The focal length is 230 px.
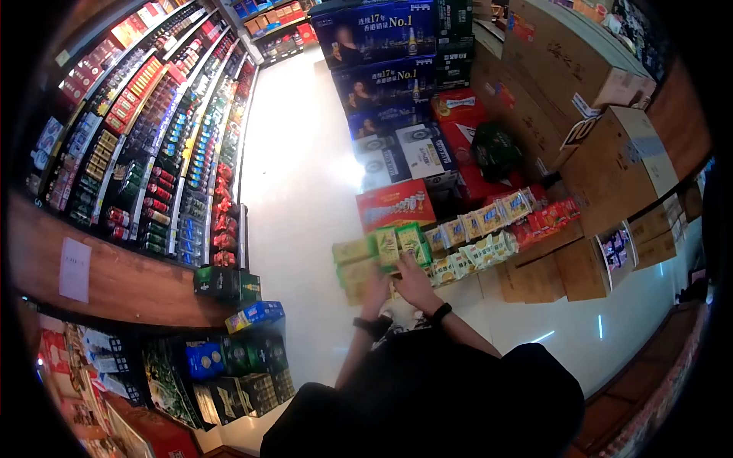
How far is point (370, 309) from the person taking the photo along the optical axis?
52.0 cm

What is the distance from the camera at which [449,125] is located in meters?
0.974

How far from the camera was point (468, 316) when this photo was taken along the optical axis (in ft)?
4.645

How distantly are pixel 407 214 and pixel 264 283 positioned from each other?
1.463 m

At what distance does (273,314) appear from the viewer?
1.494 m

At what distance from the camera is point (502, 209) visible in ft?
2.009

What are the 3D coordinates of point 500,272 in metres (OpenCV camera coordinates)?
(0.902, 0.318, 1.344)

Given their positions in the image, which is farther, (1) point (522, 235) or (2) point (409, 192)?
(2) point (409, 192)

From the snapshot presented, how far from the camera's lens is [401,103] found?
836 millimetres

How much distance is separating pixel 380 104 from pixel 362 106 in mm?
71

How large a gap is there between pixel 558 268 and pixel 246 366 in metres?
1.878

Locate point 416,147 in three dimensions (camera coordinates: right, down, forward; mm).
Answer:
(220, -323, 939)

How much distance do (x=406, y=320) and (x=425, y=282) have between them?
1025 mm

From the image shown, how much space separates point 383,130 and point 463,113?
1.363ft

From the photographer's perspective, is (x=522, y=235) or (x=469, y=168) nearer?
(x=522, y=235)

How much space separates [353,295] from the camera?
0.708 metres

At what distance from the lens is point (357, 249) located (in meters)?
0.717

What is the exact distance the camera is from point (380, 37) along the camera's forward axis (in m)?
0.560

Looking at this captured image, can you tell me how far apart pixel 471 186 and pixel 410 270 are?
1.661ft

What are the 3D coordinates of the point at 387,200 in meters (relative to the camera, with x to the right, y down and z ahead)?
(0.089, -0.087, 0.881)
